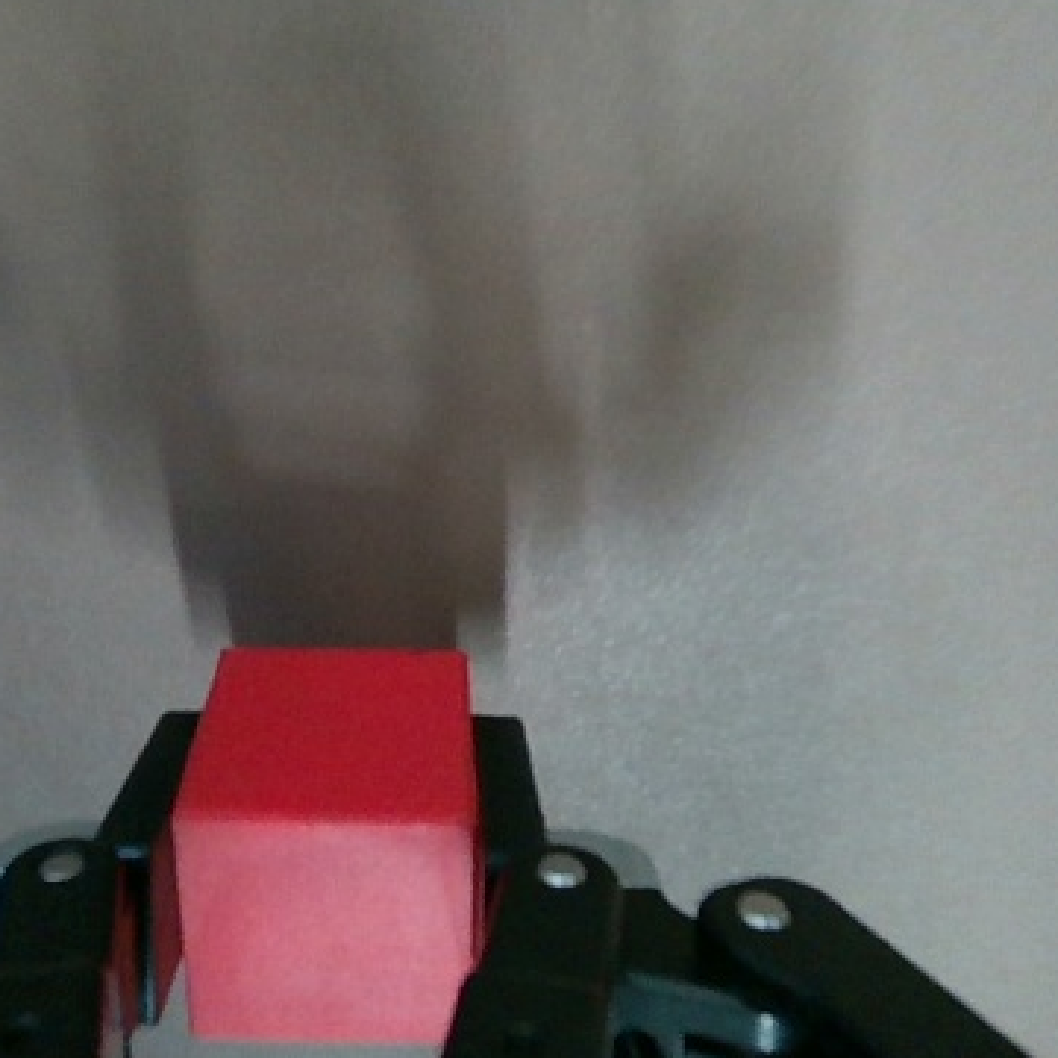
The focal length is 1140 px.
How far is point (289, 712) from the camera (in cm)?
14.5
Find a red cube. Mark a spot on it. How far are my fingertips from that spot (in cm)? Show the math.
Where the fingertips would meet: pixel (334, 828), depth ~ 16.4 cm
Red cube: pixel (330, 841), depth ~ 12.7 cm
Forward = object depth - fingertip depth = 12.7 - 16.4 = -3.7 cm
Right of the fingertips ~ 0.2 cm
Down from the fingertips ~ -1.2 cm
Total distance = sqrt(forward**2 + right**2 + down**2) = sqrt((-3.7)**2 + 0.2**2 + (-1.2)**2) = 3.9 cm
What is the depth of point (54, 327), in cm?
17.5
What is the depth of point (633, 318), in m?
0.17
